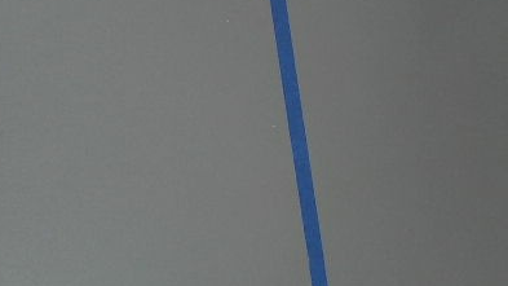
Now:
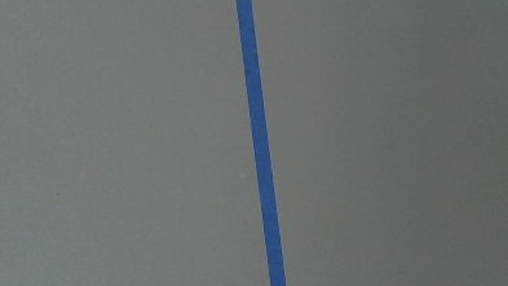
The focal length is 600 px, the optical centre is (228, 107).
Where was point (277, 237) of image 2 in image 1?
[311, 187]
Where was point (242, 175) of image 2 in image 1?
[274, 125]
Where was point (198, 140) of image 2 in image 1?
[228, 91]
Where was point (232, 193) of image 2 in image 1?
[264, 144]
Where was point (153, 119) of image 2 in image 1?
[181, 71]
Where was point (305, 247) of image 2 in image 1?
[341, 196]
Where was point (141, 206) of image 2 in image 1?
[172, 160]
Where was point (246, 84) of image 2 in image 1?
[275, 32]
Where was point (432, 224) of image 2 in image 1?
[471, 169]
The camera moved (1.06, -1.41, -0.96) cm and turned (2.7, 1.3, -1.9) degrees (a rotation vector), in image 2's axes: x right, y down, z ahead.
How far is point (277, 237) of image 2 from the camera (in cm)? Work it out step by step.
Match in image 1: (311, 187)
Lens distortion: small
With the camera's turn undone = (311, 187) rotated by (-2.7, -1.3, 1.9) degrees = (295, 218)
Disparity in y = 218 - 237 = -19 px
Pixels from centre = 218 - 107 = 111 px
Depth = (focal length · move down - pixels from centre · move ahead) / disparity = (600 · (-1.41) - 111 · (-0.96)) / (-19) = (-846 - (-106.56)) / (-19) = -739.44 / (-19) = 38.9 cm
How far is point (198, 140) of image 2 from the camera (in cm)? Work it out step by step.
Match in image 1: (228, 91)
Lens distortion: small
With the camera's turn undone = (228, 91) rotated by (-2.7, -1.3, 1.9) degrees = (214, 119)
Disparity in y = 119 - 140 = -21 px
Pixels from centre = 119 - 107 = 12 px
Depth = (focal length · move down - pixels from centre · move ahead) / disparity = (600 · (-1.41) - 12 · (-0.96)) / (-21) = (-846 - (-11.52)) / (-21) = -834.48 / (-21) = 39.7 cm
